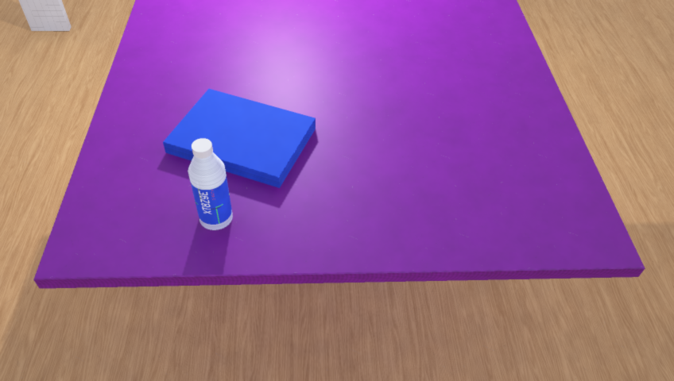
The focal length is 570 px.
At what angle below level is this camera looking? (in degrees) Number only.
48
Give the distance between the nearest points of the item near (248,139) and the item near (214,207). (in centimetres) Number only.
7.4
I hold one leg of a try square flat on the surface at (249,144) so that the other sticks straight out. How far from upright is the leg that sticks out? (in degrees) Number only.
0
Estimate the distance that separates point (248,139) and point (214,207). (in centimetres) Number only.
19.8
